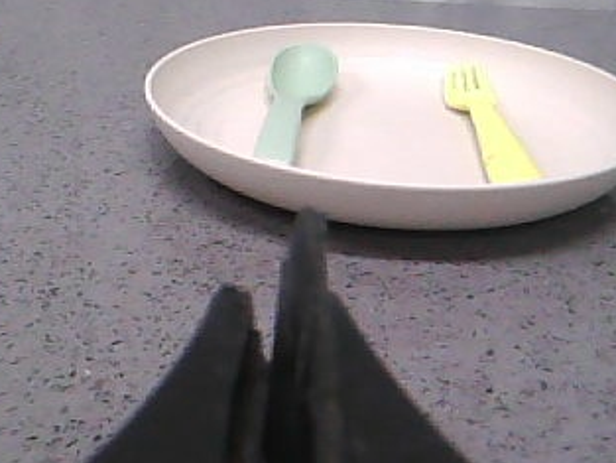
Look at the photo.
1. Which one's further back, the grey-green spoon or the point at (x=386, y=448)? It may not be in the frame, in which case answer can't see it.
The grey-green spoon
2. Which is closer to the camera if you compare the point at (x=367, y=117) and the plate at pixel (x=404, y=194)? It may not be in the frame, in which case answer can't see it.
The plate at pixel (x=404, y=194)
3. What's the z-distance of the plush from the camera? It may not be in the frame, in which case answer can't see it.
can't see it
